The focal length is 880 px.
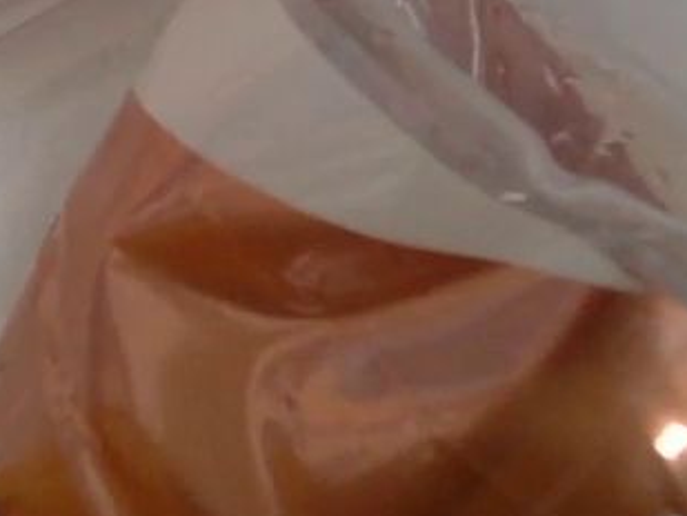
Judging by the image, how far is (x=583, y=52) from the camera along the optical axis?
0.098m

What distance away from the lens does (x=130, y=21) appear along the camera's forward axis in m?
0.103

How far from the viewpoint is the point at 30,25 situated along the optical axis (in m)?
0.104

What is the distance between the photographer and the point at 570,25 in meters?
0.097

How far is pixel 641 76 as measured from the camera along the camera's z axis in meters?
0.098
